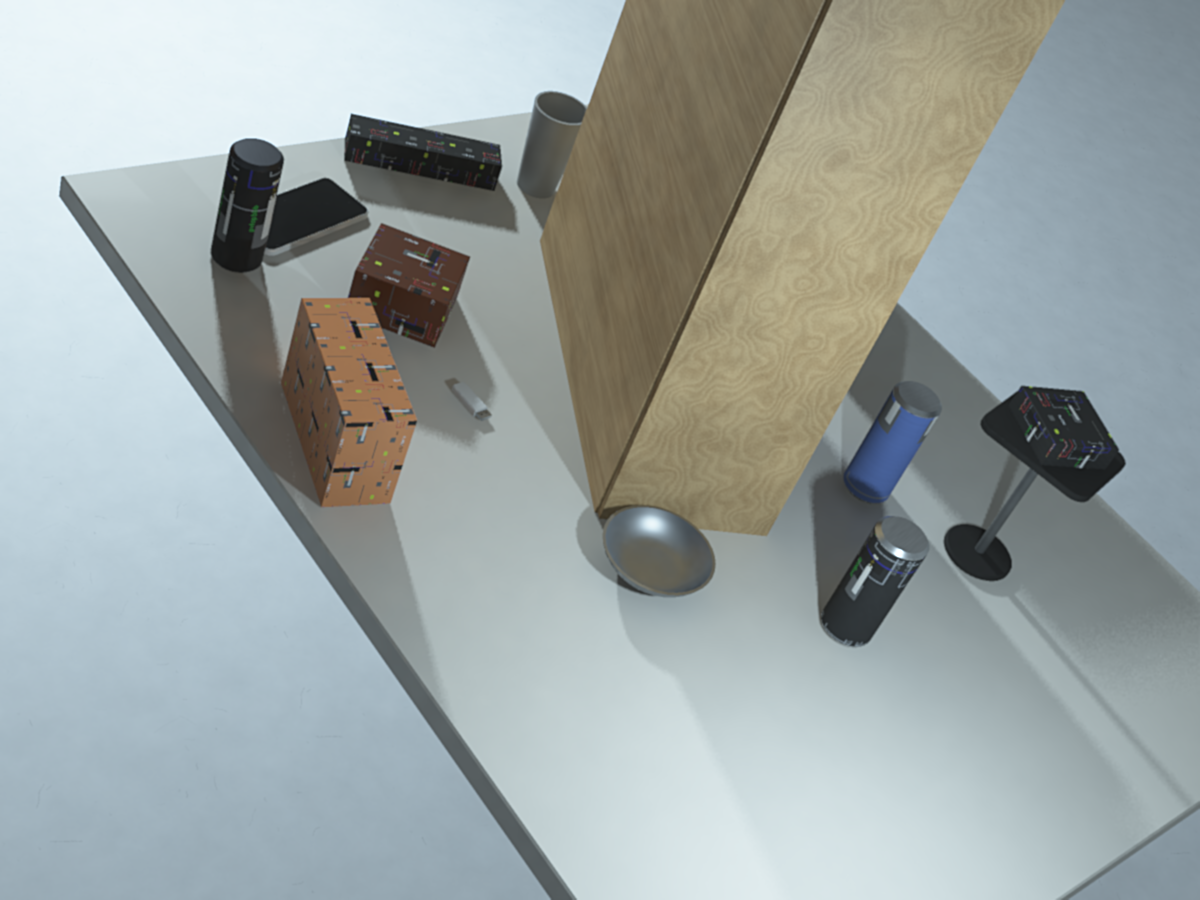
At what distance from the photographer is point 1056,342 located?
144.19 inches

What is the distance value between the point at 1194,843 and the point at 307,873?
147.4 centimetres

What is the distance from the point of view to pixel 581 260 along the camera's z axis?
1685 millimetres

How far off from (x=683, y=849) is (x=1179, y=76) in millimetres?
4338

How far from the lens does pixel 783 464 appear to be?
1534 millimetres

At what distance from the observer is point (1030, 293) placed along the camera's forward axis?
12.408 feet

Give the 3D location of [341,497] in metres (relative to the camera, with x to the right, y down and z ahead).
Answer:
(-0.231, 0.042, 1.447)

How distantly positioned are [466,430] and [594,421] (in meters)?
0.125

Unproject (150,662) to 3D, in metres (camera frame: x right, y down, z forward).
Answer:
(-0.637, 0.301, 2.292)

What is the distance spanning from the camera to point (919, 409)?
1.605 m

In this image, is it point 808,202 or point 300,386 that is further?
point 300,386

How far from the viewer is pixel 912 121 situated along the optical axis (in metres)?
1.272

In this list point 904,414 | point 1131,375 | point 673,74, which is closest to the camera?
point 673,74

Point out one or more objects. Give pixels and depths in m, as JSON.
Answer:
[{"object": "box", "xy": [347, 402], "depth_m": 1.396}]

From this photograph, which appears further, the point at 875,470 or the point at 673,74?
the point at 875,470

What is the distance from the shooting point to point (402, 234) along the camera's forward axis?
167.5cm

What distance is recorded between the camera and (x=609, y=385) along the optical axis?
155.3cm

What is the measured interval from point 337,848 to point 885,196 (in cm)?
127.3
